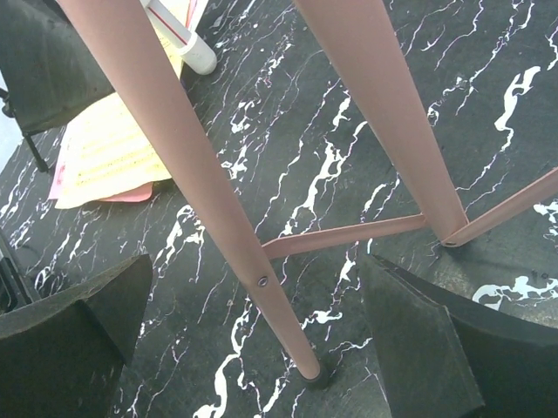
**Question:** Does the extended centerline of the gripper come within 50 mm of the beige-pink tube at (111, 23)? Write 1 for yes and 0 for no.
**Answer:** 0

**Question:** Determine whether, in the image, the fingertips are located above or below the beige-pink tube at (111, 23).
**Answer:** below

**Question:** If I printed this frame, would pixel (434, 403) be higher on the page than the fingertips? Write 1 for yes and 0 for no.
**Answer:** 0

